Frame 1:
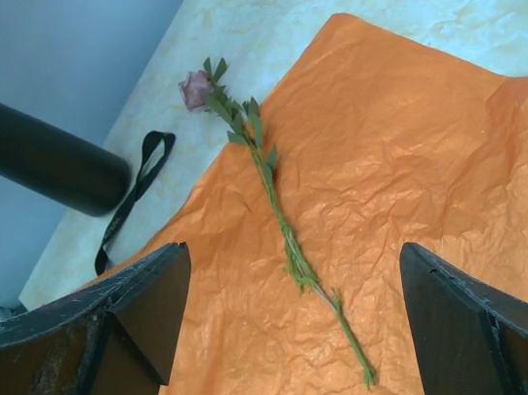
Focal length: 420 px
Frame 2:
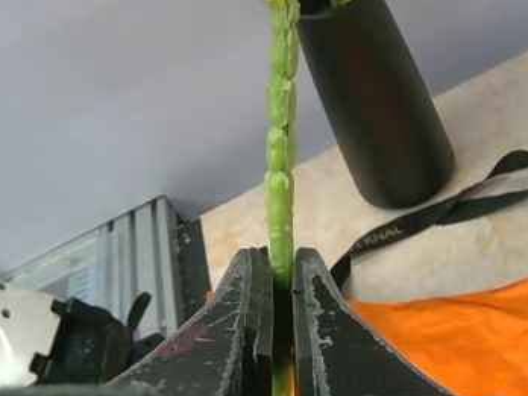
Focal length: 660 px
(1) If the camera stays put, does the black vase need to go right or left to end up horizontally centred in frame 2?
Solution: left
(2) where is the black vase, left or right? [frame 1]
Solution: left
